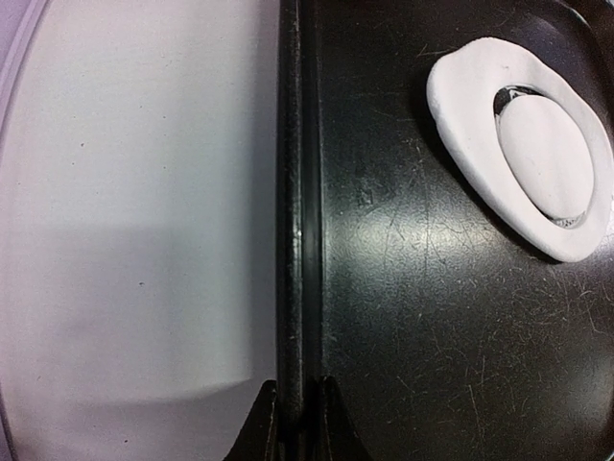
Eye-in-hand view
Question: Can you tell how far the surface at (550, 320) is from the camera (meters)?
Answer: 0.104

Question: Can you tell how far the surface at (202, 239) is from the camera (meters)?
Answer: 0.098

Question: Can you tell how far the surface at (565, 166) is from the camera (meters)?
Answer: 0.107

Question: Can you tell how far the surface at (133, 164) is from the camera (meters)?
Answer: 0.098

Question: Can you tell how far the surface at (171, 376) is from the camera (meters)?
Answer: 0.092

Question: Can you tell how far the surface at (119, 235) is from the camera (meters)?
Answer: 0.095

